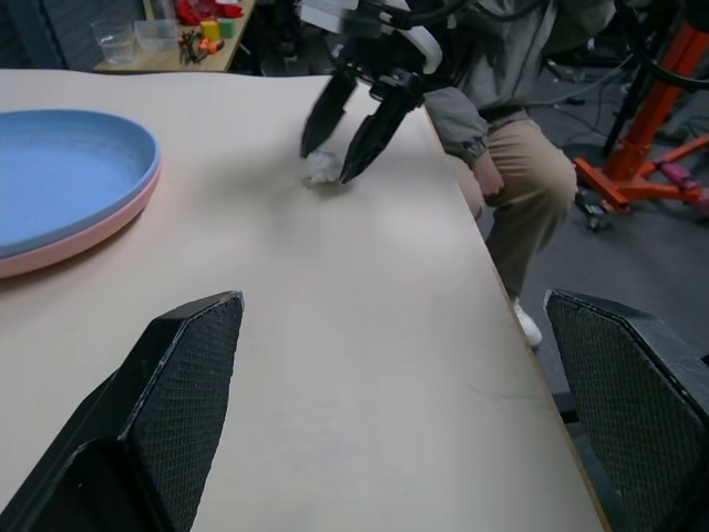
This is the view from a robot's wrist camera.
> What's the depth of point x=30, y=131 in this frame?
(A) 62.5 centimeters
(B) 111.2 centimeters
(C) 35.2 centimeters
C
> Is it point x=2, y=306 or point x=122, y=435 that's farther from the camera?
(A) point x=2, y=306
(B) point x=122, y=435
A
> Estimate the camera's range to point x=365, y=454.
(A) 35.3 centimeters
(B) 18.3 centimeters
B
